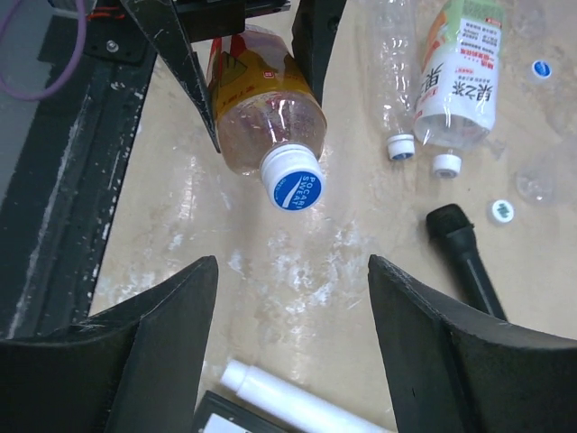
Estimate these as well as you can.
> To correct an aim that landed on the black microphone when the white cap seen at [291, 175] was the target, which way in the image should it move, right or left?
left
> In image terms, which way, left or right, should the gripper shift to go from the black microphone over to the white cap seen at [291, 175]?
left
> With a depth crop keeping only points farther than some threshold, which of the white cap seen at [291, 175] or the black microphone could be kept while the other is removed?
the black microphone
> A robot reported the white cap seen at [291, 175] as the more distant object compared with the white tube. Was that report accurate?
no
